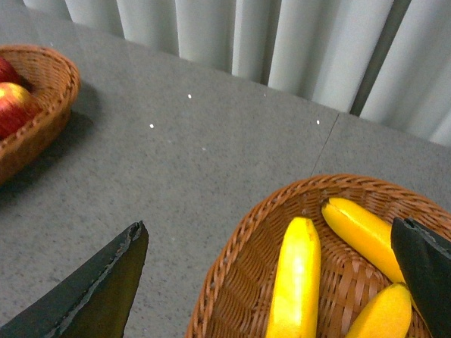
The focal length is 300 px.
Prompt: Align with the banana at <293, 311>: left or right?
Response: right

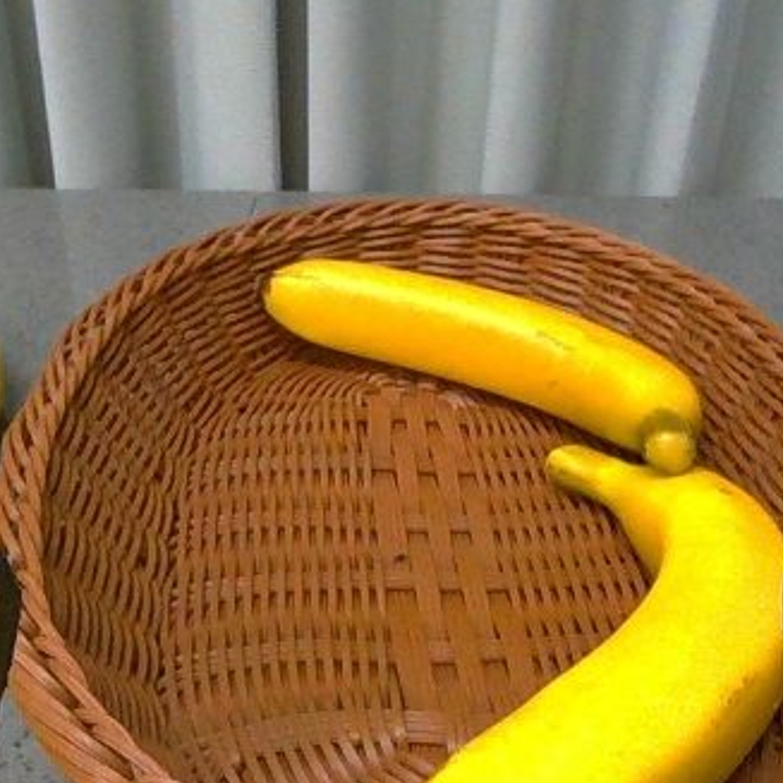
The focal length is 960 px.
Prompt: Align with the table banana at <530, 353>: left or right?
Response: right

